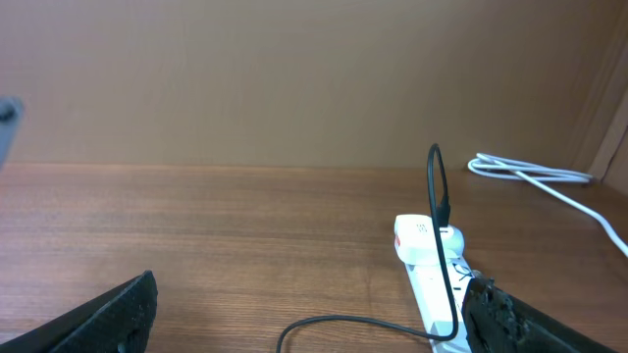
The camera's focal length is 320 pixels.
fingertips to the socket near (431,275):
28 centimetres.
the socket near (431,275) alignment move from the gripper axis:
12 centimetres to the right; 16 centimetres down.
